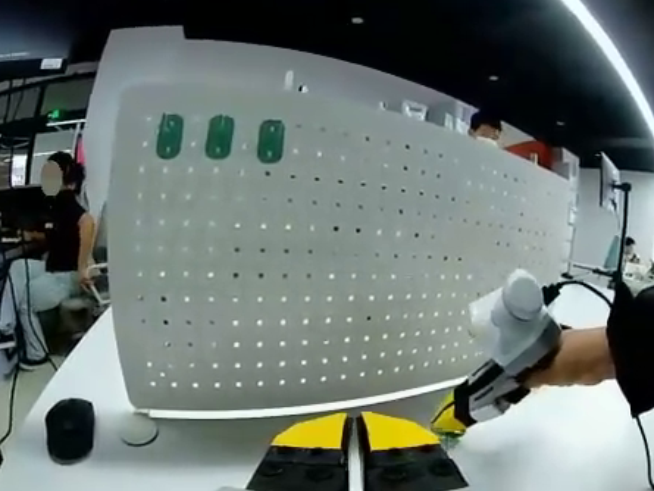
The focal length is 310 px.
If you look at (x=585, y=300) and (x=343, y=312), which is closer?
(x=343, y=312)

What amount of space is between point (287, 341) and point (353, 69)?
3.140 metres

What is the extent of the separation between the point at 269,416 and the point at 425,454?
32.4 cm

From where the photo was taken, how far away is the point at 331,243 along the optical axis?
0.332 m

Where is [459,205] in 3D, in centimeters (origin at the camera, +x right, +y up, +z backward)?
(17.1, 5.5, -37.7)

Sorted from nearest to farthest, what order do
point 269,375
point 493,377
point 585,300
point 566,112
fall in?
point 493,377 → point 269,375 → point 585,300 → point 566,112

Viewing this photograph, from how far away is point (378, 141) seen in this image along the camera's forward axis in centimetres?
33.1

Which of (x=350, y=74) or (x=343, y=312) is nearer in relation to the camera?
(x=343, y=312)

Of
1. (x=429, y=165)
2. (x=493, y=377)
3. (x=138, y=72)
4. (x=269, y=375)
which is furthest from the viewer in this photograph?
(x=138, y=72)

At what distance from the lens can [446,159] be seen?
14.21 inches

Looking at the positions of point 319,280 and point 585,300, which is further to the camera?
point 585,300

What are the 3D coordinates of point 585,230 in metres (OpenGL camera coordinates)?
(4.187, 0.346, -3.780)

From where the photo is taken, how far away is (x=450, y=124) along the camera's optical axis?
2.580 meters

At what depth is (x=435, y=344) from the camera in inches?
15.79

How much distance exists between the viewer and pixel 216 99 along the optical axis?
0.894 ft

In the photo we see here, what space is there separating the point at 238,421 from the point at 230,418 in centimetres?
1.2

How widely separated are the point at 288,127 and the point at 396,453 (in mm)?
295

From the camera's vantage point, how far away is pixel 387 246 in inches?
13.88

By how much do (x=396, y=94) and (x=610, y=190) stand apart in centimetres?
232.0

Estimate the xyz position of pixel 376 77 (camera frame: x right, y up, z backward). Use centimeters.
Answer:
(48.9, 177.6, -290.0)

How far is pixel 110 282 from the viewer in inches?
10.40

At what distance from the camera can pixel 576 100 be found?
96.53 inches

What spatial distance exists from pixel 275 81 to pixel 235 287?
283.6 centimetres
